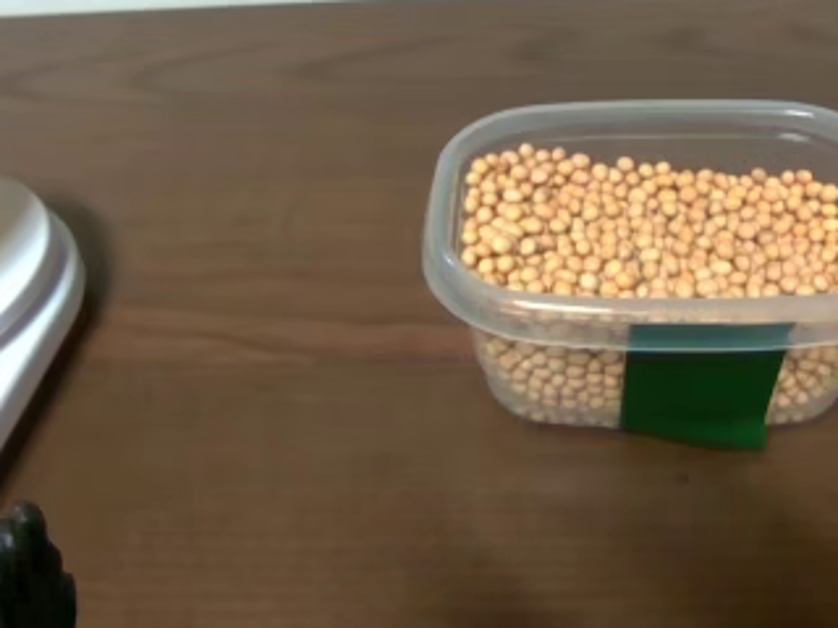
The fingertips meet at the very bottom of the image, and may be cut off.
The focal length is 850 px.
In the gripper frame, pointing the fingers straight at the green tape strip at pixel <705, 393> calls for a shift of 7.3 cm to the right and 7.1 cm down.
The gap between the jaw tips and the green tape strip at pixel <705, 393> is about 18.8 cm.
